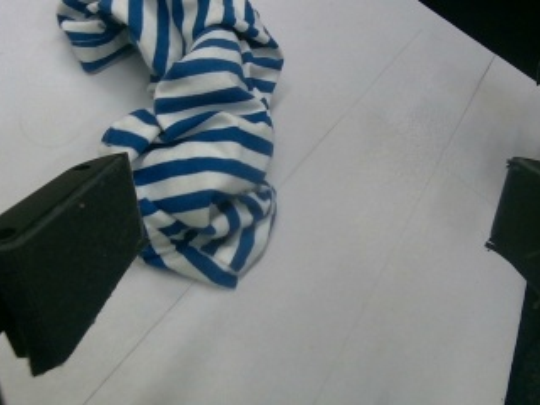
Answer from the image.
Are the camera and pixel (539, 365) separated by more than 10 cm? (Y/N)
Y
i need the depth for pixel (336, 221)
around 25.8 cm
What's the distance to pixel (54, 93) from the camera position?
around 24.7 cm
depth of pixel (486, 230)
around 29.7 cm
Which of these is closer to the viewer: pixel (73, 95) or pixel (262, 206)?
pixel (262, 206)
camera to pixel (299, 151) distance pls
around 28.0 cm
